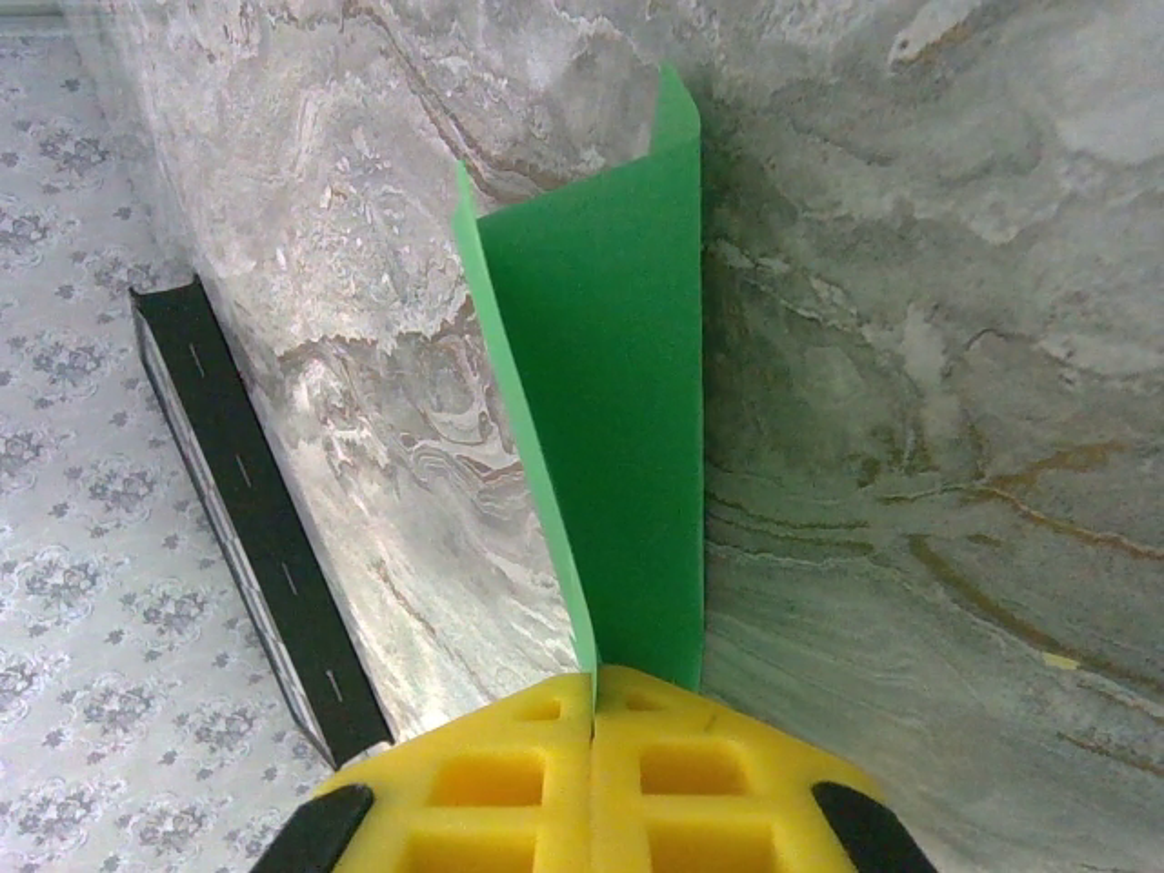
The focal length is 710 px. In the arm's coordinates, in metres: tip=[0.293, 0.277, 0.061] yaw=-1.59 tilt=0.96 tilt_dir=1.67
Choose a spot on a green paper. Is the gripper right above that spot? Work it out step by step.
Green paper: pixel (584, 273)
Spot straight below the gripper: (811, 572)
Offset right in the image ~ -0.029 m
Offset up in the image ~ 0.047 m
Image right, in the arm's axes = (cos(yaw), sin(yaw)) = (cos(-1.59), sin(-1.59)) = (-0.019, -1.000)
Image up, in the arm's axes = (-sin(yaw), cos(yaw)) = (1.000, -0.019)
Move = offset right * image right + offset up * image up = -0.029 * (-0.019, -1.000) + 0.047 * (1.000, -0.019) = (0.048, 0.028) m
New position = tip + move = (0.293, 0.277) + (0.048, 0.028) = (0.341, 0.305) m
Length of the move = sqrt(0.048**2 + 0.028**2) = 0.056 m
Lined up (within 0.02 m)? 0.056 >= 0.02, so no
